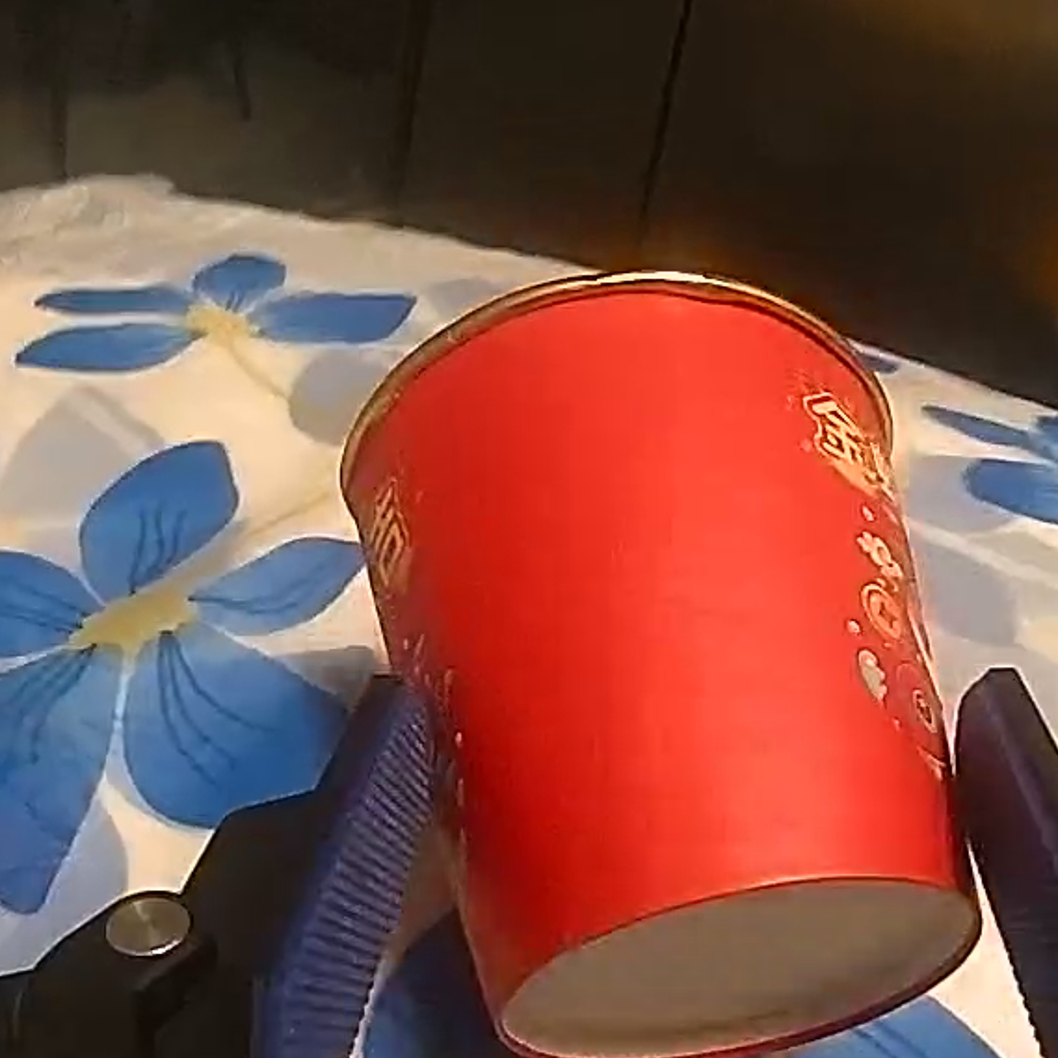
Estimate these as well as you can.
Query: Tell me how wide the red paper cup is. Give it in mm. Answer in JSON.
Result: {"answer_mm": 54}
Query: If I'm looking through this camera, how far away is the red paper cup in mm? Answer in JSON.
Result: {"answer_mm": 123}
